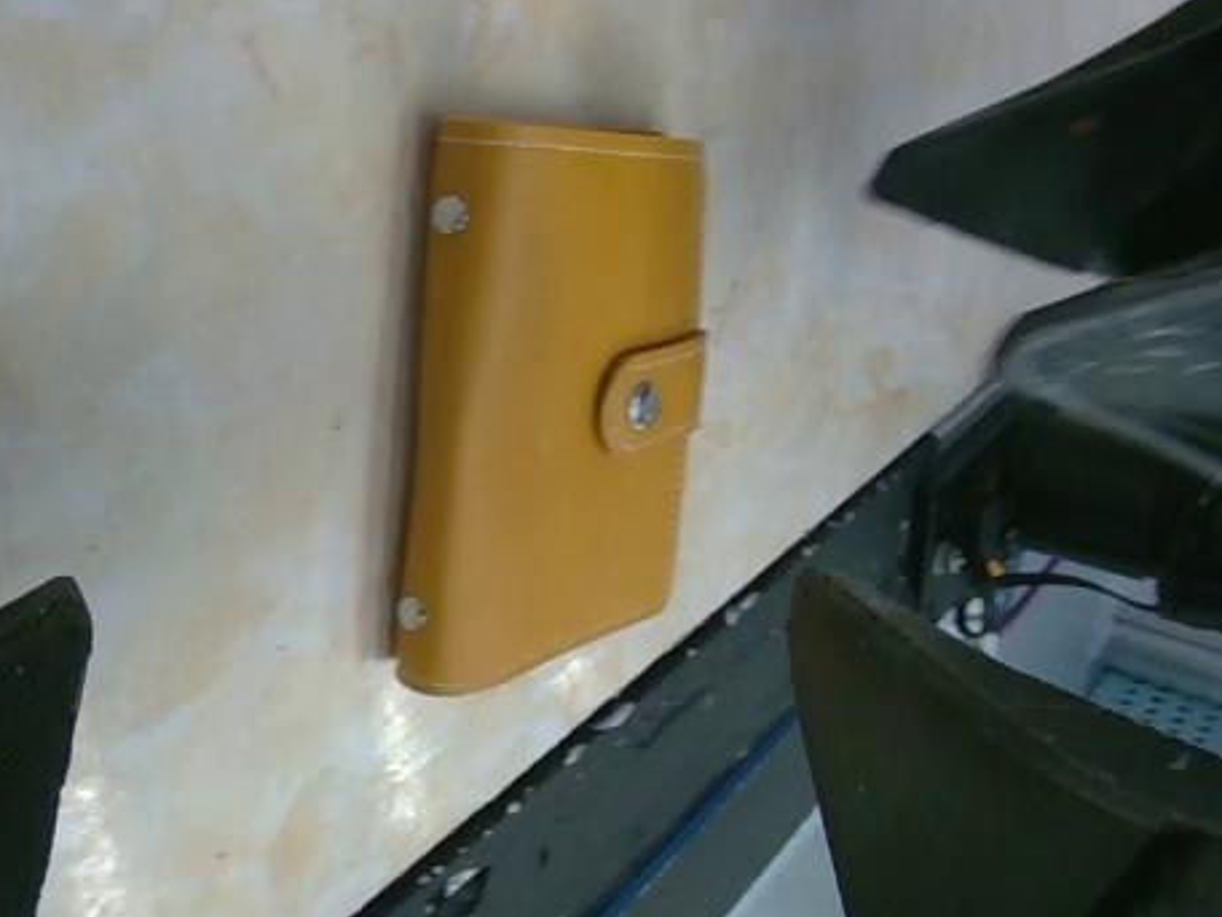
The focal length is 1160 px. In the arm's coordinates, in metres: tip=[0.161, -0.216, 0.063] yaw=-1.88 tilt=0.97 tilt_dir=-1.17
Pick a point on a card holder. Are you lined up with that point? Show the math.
Card holder: pixel (550, 408)
Where the gripper would land if it went straight down: (201, 504)
Error right in the picture ≈ 0.066 m
Error up in the picture ≈ 0.005 m
Picture right, in the arm's axes = (cos(yaw), sin(yaw)) = (cos(-1.88), sin(-1.88)) = (-0.304, -0.953)
Picture up, in the arm's axes = (-sin(yaw), cos(yaw)) = (0.953, -0.304)
Move = error right · picture right + error up · picture up = 0.066 · (-0.304, -0.953) + 0.005 · (0.953, -0.304) = (-0.015, -0.064) m
Goal = tip + move = (0.161, -0.216) + (-0.015, -0.064) = (0.146, -0.280) m
Distance to move = √((-0.015)² + (-0.064)²) = 0.066 m
Lined up (within 0.02 m)? 0.066 ≥ 0.02, so no
